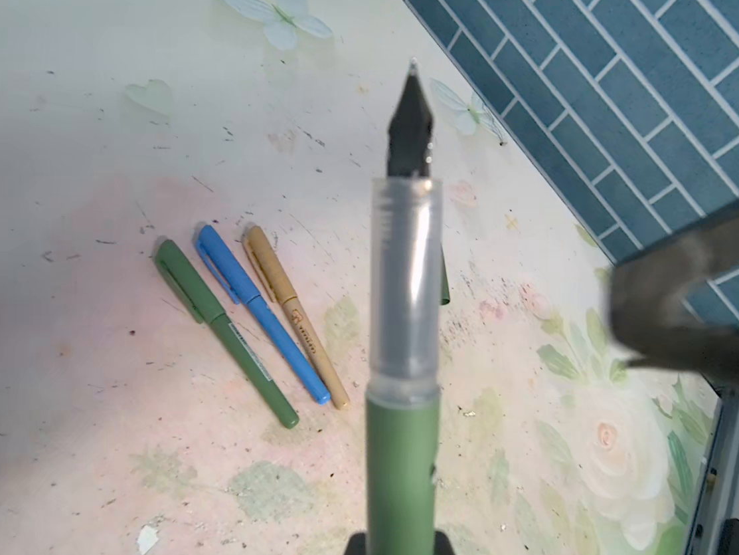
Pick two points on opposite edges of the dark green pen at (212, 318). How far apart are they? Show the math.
Actual size ≈ 13.5 cm
Edge pixels: (159, 246), (292, 427)
Size in the image = √((292 - 159)² + (427 - 246)²) = 225 px
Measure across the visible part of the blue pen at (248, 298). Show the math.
Actual size ≈ 13.4 cm
Edge pixels: (200, 233), (325, 403)
Size in the image = √((325 - 200)² + (403 - 233)²) = 211 px
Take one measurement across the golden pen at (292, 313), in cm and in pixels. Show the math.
Actual size ≈ 13.3 cm
Edge pixels: (247, 230), (343, 407)
Size in the image = √((343 - 247)² + (407 - 230)²) = 201 px
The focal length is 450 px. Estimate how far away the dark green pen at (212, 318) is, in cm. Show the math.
Depth = focal length · actual size / size in the image = 450 · 13.5 / 225 = 27.0 cm
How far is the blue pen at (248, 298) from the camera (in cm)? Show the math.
Depth = focal length · actual size / size in the image = 450 · 13.4 / 211 = 28.6 cm
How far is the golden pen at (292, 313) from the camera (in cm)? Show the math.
Depth = focal length · actual size / size in the image = 450 · 13.3 / 201 = 29.8 cm
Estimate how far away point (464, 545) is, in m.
0.30
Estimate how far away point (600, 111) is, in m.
0.56
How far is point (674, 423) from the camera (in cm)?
47.4
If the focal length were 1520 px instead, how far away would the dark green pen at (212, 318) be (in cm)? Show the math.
Depth = focal length · actual size / size in the image = 1520 · 13.5 / 225 = 91.2 cm
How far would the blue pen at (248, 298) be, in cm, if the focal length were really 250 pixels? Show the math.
Depth = focal length · actual size / size in the image = 250 · 13.4 / 211 = 15.9 cm
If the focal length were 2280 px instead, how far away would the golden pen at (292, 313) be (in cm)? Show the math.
Depth = focal length · actual size / size in the image = 2280 · 13.3 / 201 = 150.9 cm
